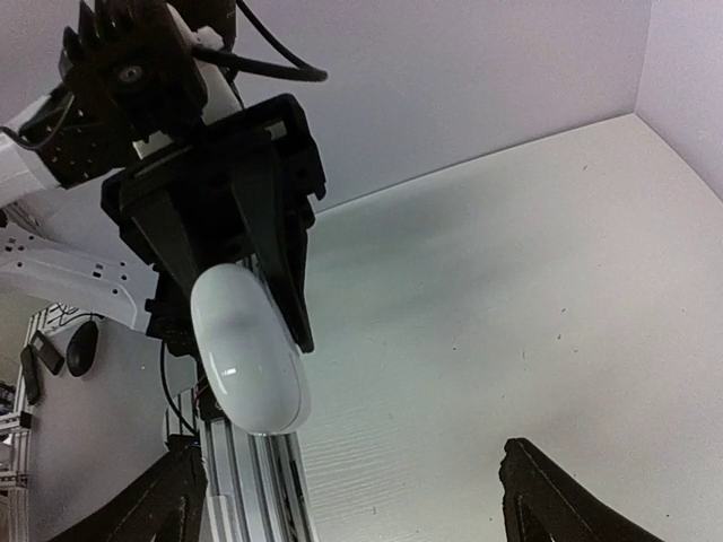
**How far are the spot at pixel x=289, y=339 and the spot at pixel x=444, y=198 from each other (inches)?**
19.1

**How far are the spot at pixel x=667, y=81 and the spot at pixel x=299, y=129 from each other (inches)?**
26.4

**How far are the spot at pixel x=421, y=159 and the spot at pixel x=97, y=54 from each other (inches)?**
21.1

**how far away is the spot at pixel x=667, y=81 from the camera in this shot
In inches, please.**
17.7

